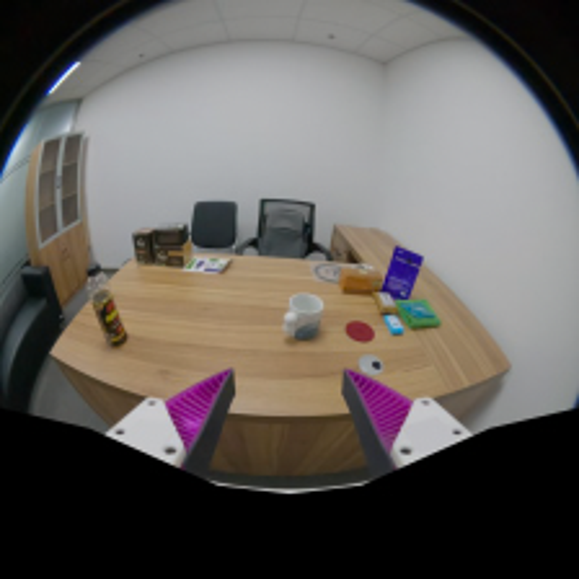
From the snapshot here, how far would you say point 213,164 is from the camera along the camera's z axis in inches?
67.32

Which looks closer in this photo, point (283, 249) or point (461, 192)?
point (461, 192)

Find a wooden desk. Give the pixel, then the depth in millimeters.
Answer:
[233, 324], 614 millimeters

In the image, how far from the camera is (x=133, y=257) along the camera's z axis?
2.059 m

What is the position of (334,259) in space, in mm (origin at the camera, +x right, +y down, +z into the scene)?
(332, -216, 1683)

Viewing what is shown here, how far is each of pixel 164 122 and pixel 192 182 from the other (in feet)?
2.468

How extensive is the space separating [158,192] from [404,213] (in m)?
2.186

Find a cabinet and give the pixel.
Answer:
[63,202]

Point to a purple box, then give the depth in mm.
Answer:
[401, 270], 790 mm

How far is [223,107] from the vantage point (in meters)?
1.433

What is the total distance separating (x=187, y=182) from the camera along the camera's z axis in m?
1.764

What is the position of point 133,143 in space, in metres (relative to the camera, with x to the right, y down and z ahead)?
(-1.584, -1.453, 1.442)

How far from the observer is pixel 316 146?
1700 millimetres

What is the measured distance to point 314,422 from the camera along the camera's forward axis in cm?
41.6

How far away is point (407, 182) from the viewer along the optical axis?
1.406 meters

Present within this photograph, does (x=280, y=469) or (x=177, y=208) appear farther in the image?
(x=177, y=208)

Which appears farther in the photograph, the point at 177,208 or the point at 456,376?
the point at 177,208

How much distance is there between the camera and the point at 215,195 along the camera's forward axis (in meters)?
1.861

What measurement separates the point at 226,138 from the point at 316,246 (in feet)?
4.146

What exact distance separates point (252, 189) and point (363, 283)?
1497mm
